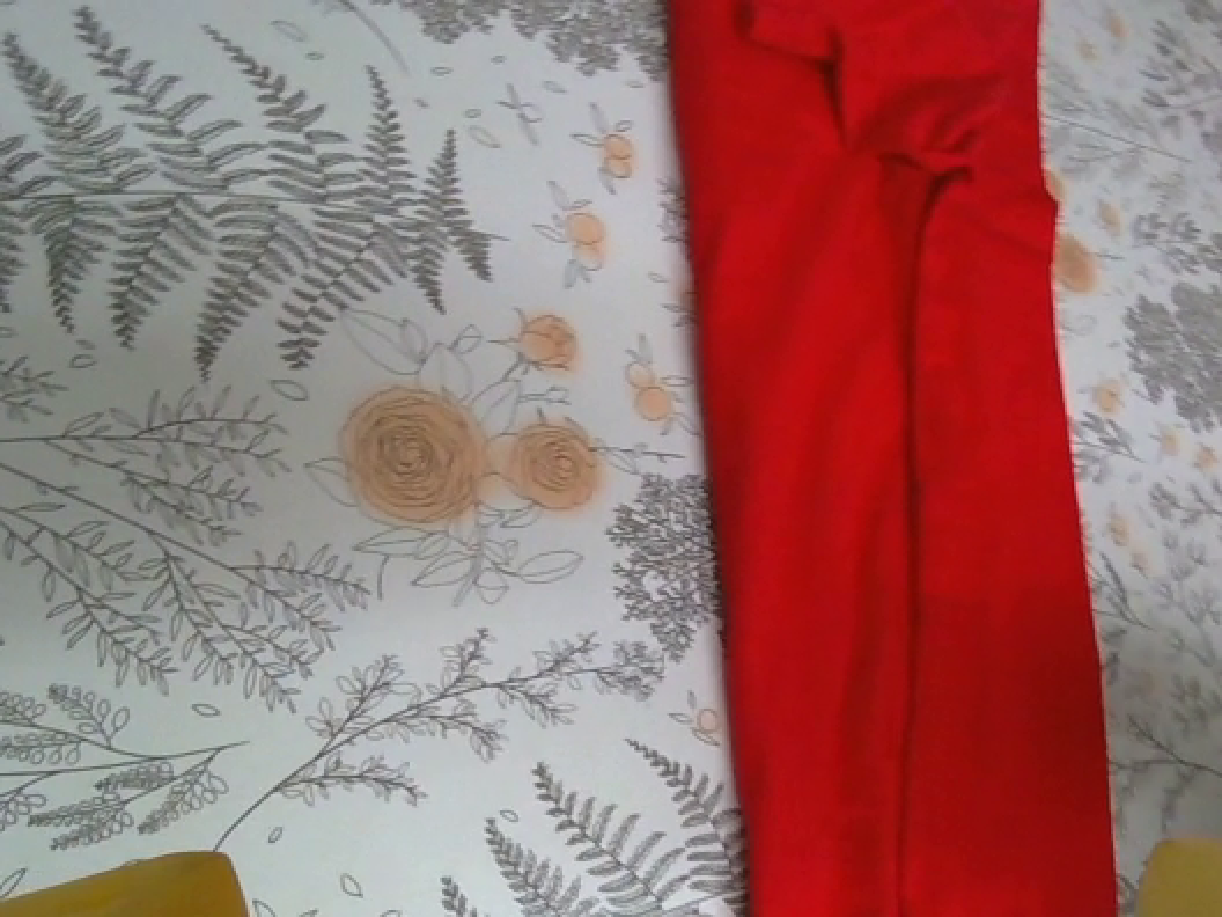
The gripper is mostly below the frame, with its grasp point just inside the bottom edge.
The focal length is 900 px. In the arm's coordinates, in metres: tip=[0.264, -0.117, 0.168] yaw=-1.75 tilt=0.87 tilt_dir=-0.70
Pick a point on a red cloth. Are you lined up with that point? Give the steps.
Red cloth: at (922, 758)
Where the gripper would land if lowered vertically: (378, 846)
Offset right in the image ≈ 0.176 m
Offset up in the image ≈ 0.023 m
Image right, in the arm's axes = (cos(yaw), sin(yaw)) = (cos(-1.75), sin(-1.75)) = (-0.178, -0.984)
Image up, in the arm's axes = (-sin(yaw), cos(yaw)) = (0.984, -0.178)
Move = offset right · image right + offset up · image up = 0.176 · (-0.178, -0.984) + 0.023 · (0.984, -0.178) = (-0.009, -0.177) m
Target = tip + move = (0.264, -0.117) + (-0.009, -0.177) = (0.255, -0.294) m
Length of the move = √((-0.009)² + (-0.177)²) = 0.177 m
Lined up (within 0.02 m)? 0.177 ≥ 0.02, so no
